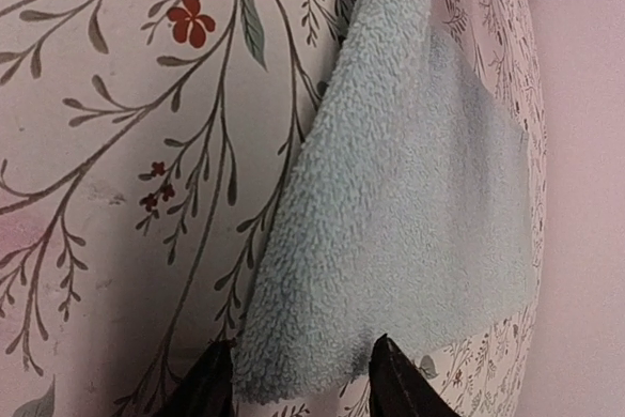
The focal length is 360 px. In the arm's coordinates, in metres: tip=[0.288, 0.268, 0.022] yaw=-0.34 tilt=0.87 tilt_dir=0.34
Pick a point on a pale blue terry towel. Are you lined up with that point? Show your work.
Pale blue terry towel: pixel (400, 236)
Where the gripper would land if it went straight down: (286, 349)
Gap right in the image ≈ 0.070 m
Gap up in the image ≈ 0.026 m
Image right, in the arm's axes = (cos(yaw), sin(yaw)) = (cos(-0.34), sin(-0.34)) = (0.943, -0.333)
Image up, in the arm's axes = (-sin(yaw), cos(yaw)) = (0.333, 0.943)
Move = gap right · image right + gap up · image up = 0.070 · (0.943, -0.333) + 0.026 · (0.333, 0.943) = (0.075, 0.001) m
New position = tip + move = (0.288, 0.268) + (0.075, 0.001) = (0.363, 0.269) m
Length of the move = √(0.075² + 0.001²) = 0.075 m
Lined up (within 0.02 m)? 0.075 ≥ 0.02, so no
